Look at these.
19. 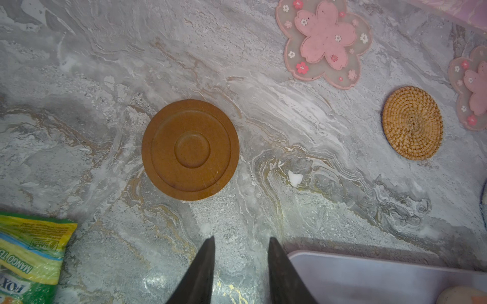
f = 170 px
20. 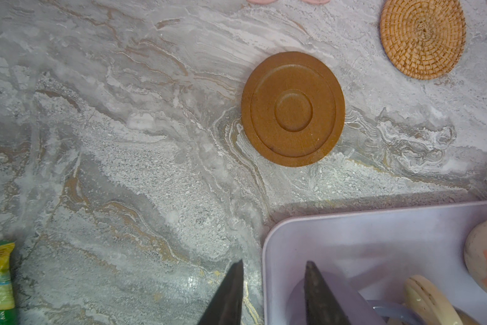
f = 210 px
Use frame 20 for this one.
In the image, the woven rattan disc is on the right.
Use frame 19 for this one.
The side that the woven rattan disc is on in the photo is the right.
